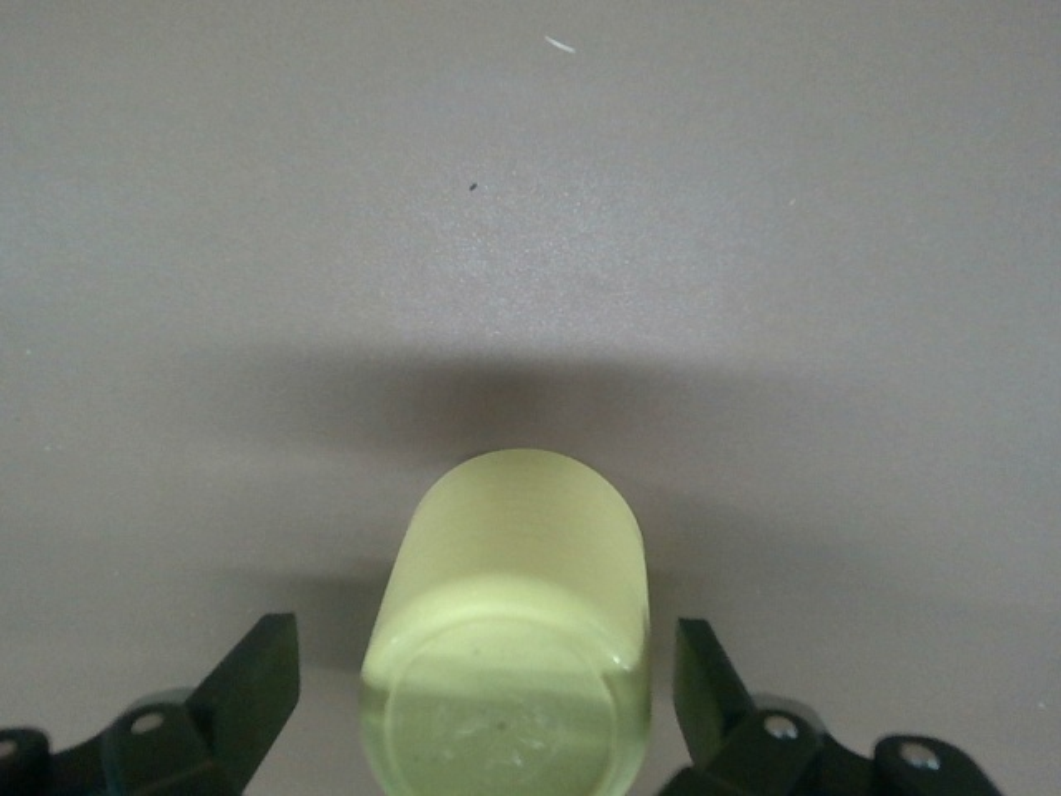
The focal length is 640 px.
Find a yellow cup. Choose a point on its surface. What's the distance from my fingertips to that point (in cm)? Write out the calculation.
Where the fingertips would meet: at (492, 634), depth: about 16.4 cm
Yellow cup: at (506, 667), depth: about 11.6 cm
Ahead = object depth - fingertip depth = 11.6 - 16.4 = -4.8 cm
Right of the fingertips: about 0.6 cm
Down from the fingertips: about -1.2 cm
Distance = sqrt(ahead^2 + right^2 + down^2) = sqrt((-4.8)^2 + 0.6^2 + (-1.2)^2) = 5.0 cm
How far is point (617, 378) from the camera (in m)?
0.194
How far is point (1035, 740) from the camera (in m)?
0.202
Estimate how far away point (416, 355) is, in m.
0.195
